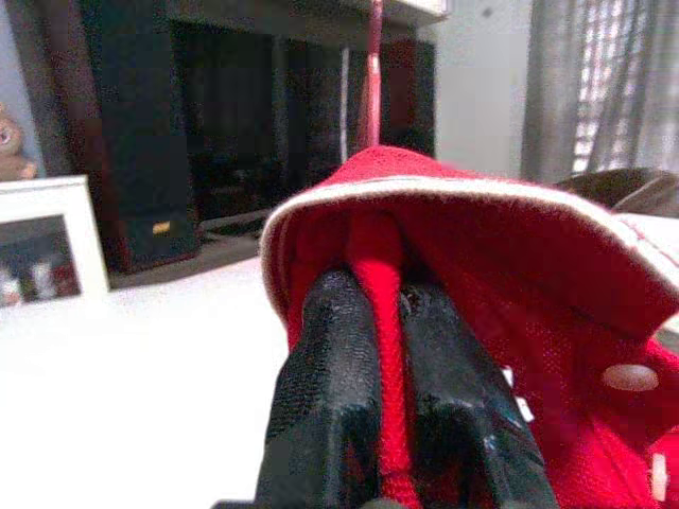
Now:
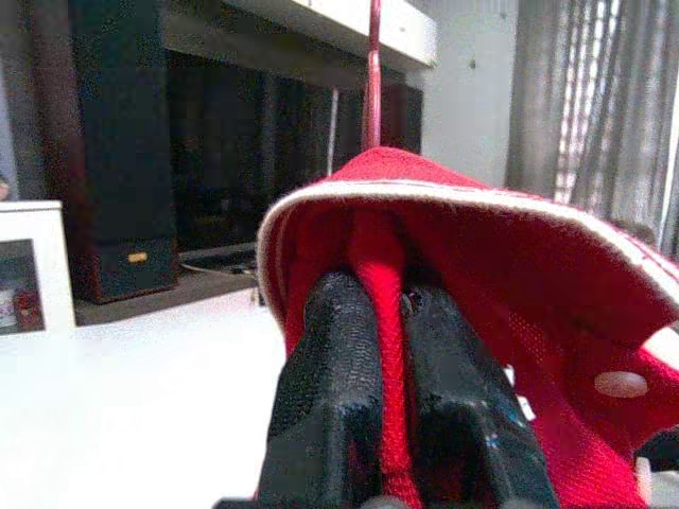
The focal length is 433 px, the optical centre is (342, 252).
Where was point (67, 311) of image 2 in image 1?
[101, 278]
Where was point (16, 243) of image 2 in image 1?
[49, 219]
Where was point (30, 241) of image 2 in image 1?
[61, 216]
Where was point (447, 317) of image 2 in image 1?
on the gripper
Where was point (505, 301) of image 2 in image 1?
on the gripper
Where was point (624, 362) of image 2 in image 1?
on the gripper
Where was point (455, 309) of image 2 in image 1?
on the gripper
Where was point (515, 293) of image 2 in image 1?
on the gripper
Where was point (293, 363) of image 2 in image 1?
on the gripper
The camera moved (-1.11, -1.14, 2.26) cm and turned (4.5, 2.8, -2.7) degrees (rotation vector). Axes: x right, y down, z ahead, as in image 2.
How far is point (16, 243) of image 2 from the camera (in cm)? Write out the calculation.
Same point in image 1: (49, 219)
Lens distortion: small
Corrected for the turn = (49, 219) rotated by (-4.5, -2.8, 2.7) degrees = (20, 238)
Parallax in y = 238 - 243 = -5 px, too small to triangulate
Depth ~ 86.8 cm
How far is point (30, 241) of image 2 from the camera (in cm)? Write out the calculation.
Same point in image 1: (61, 216)
Lens distortion: small
Corrected for the turn = (61, 216) rotated by (-4.5, -2.8, 2.7) degrees = (33, 235)
Parallax in y = 235 - 241 = -6 px, too small to triangulate
Depth ~ 87.4 cm
